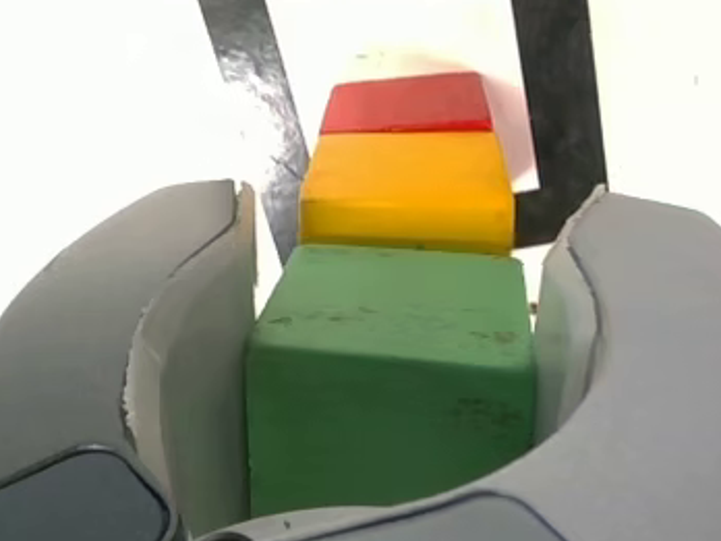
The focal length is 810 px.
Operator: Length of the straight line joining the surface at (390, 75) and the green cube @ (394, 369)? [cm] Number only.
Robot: 13.1
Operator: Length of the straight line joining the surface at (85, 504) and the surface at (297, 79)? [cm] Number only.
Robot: 17.3
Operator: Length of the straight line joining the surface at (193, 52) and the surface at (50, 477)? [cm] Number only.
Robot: 17.3
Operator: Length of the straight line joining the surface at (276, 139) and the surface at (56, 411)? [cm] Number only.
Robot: 16.6
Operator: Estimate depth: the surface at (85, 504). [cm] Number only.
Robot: 6.7
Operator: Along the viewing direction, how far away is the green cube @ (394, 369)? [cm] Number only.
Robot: 10.9
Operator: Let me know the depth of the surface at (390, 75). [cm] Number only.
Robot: 22.2
